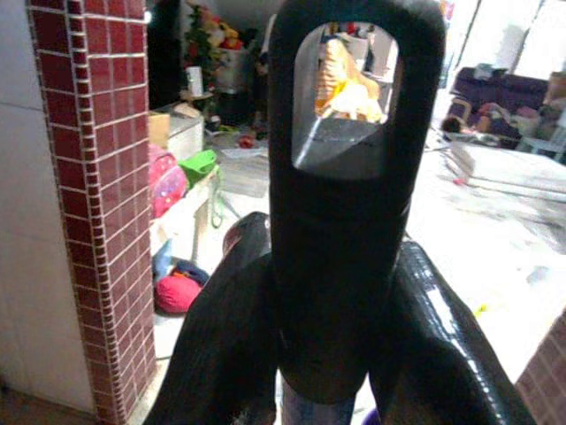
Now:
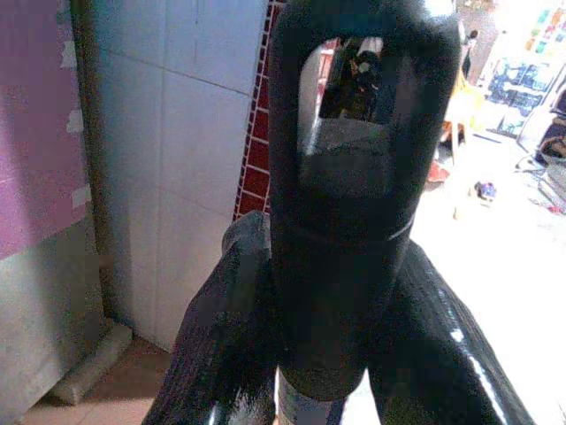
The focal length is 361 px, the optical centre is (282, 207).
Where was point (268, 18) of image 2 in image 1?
[31, 24]
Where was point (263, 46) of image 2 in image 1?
[36, 57]
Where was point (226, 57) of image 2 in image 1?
[1, 71]
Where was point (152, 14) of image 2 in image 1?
out of view
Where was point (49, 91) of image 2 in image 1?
out of view
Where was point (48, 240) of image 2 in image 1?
out of view
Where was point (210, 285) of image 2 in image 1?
on the gripper
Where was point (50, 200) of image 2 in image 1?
out of view
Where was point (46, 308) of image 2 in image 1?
out of view
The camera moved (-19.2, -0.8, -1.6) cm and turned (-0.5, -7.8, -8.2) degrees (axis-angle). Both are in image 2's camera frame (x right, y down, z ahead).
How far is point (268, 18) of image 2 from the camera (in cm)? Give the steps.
Same point in image 1: (31, 24)
Lens distortion: small
Corrected for the turn = (31, 24) rotated by (0.5, 7.8, 8.2) degrees = (123, 6)
Disparity in x = 123 - 268 = -145 px
Pixels from centre = 123 - 282 = -159 px
Depth = (focal length * move right - pixels from centre * move ahead) / disparity = (361 * (-19.2) - (-159) * (-1.6)) / (-145) = (-6931.2 - 254.4) / (-145) = -7185.6 / (-145) = 49.6 cm
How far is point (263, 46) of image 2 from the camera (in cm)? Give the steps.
Same point in image 1: (36, 57)
Lens distortion: small
Corrected for the turn = (36, 57) rotated by (0.5, 7.8, 8.2) degrees = (123, 37)
Disparity in x = 123 - 263 = -140 px
Pixels from centre = 123 - 282 = -159 px
Depth = (focal length * move right - pixels from centre * move ahead) / disparity = (361 * (-19.2) - (-159) * (-1.6)) / (-140) = (-6931.2 - 254.4) / (-140) = -7185.6 / (-140) = 51.3 cm
